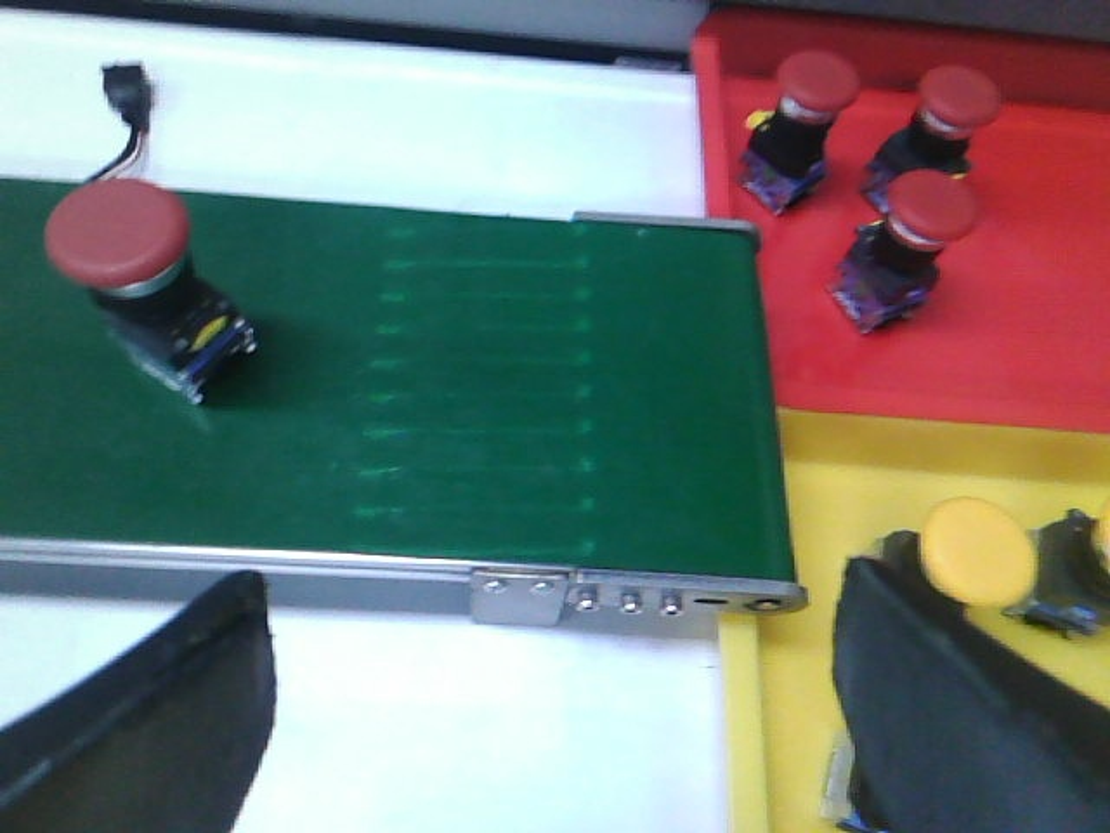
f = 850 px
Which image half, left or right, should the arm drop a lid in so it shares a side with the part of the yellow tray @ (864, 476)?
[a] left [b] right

[b]

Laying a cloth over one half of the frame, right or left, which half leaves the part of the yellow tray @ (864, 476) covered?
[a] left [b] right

[b]

